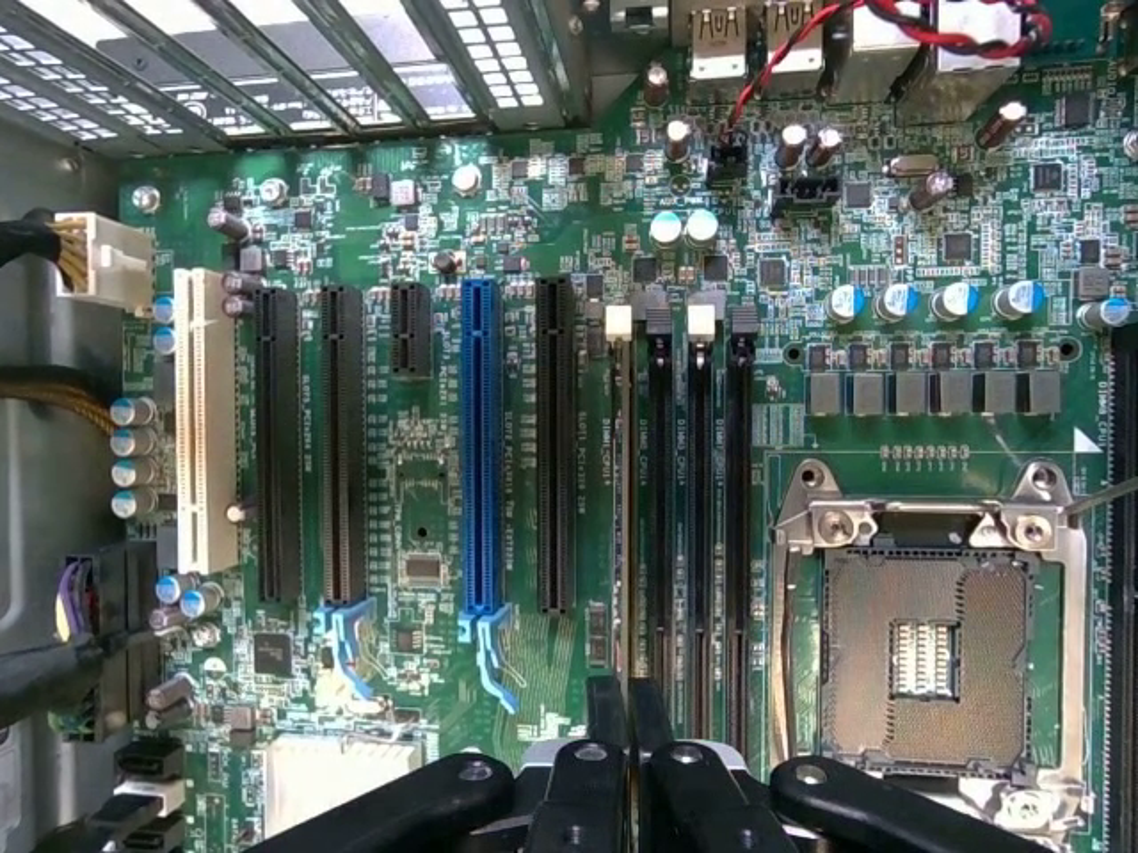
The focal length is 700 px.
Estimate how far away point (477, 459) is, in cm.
19.2
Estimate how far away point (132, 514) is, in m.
0.205
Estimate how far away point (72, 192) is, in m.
0.204
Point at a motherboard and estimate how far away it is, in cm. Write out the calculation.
Position in the image: (642, 395)
Edge pixels: (153, 451), (1110, 451)
Apparent size = 1110 - 153 = 957 px
Physical size ~ 26.4 cm
Distance from the camera = focal length * physical size / apparent size = 700 * 26.4 / 957 = 19.3 cm
